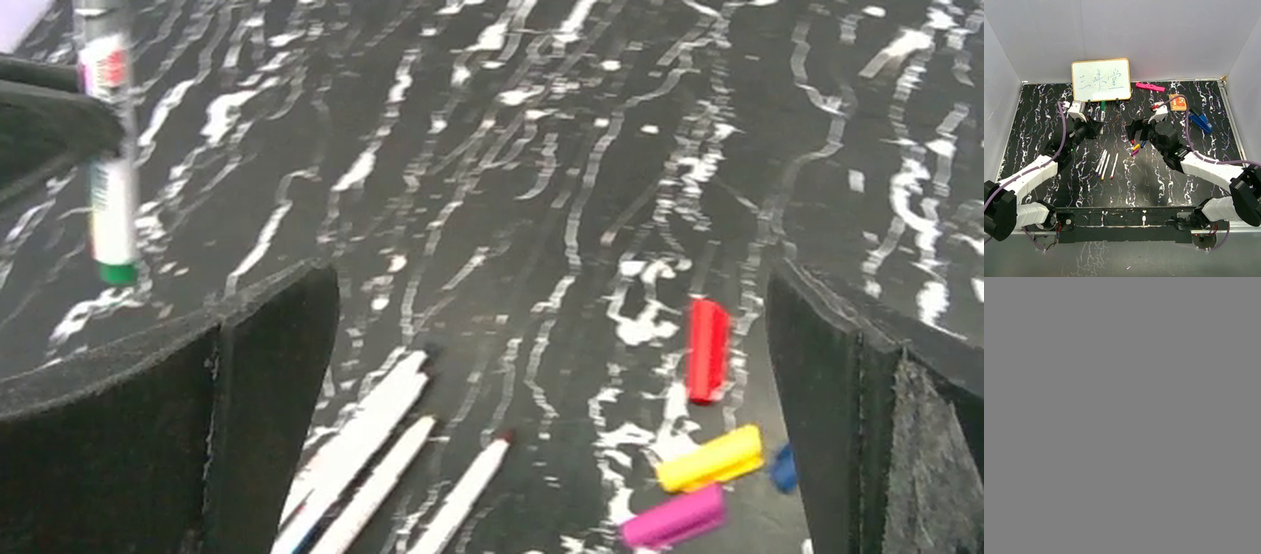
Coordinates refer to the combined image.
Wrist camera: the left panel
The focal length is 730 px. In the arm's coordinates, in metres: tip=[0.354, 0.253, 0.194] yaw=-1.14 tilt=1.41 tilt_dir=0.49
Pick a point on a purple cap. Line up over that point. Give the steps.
Purple cap: pixel (674, 514)
Going straight down, the gripper lands at: (701, 436)
Offset right in the image ≈ -0.012 m
Offset up in the image ≈ -0.029 m
Image right, in the arm's axes = (cos(yaw), sin(yaw)) = (cos(-1.14), sin(-1.14)) = (0.418, -0.909)
Image up, in the arm's axes = (-sin(yaw), cos(yaw)) = (0.909, 0.418)
Move = offset right * image right + offset up * image up = -0.012 * (0.418, -0.909) + (-0.029) * (0.909, 0.418) = (-0.031, -0.001) m
Goal = tip + move = (0.354, 0.253) + (-0.031, -0.001) = (0.323, 0.252) m
Length of the move = sqrt((-0.031)^2 + (-0.001)^2) = 0.031 m
Lined up before moving (within 0.02 m)? 0.031 >= 0.02, so no
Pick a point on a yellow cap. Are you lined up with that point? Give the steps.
Yellow cap: pixel (710, 458)
Going straight down, the gripper lands at: (701, 436)
Offset right in the image ≈ 0.004 m
Offset up in the image ≈ -0.010 m
Image right, in the arm's axes = (cos(yaw), sin(yaw)) = (cos(-1.14), sin(-1.14)) = (0.418, -0.909)
Image up, in the arm's axes = (-sin(yaw), cos(yaw)) = (0.909, 0.418)
Move = offset right * image right + offset up * image up = 0.004 * (0.418, -0.909) + (-0.010) * (0.909, 0.418) = (-0.007, -0.008) m
Goal = tip + move = (0.354, 0.253) + (-0.007, -0.008) = (0.347, 0.245) m
Length of the move = sqrt((-0.007)^2 + (-0.008)^2) = 0.011 m
Lined up (within 0.02 m)? 0.011 < 0.02, so yes
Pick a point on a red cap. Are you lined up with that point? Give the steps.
Red cap: pixel (704, 346)
Going straight down, the gripper lands at: (701, 436)
Offset right in the image ≈ 0.007 m
Offset up in the image ≈ 0.033 m
Image right, in the arm's axes = (cos(yaw), sin(yaw)) = (cos(-1.14), sin(-1.14)) = (0.418, -0.909)
Image up, in the arm's axes = (-sin(yaw), cos(yaw)) = (0.909, 0.418)
Move = offset right * image right + offset up * image up = 0.007 * (0.418, -0.909) + 0.033 * (0.909, 0.418) = (0.033, 0.007) m
Goal = tip + move = (0.354, 0.253) + (0.033, 0.007) = (0.387, 0.260) m
Length of the move = sqrt(0.033^2 + 0.007^2) = 0.034 m
Lined up (within 0.02 m)? 0.034 >= 0.02, so no
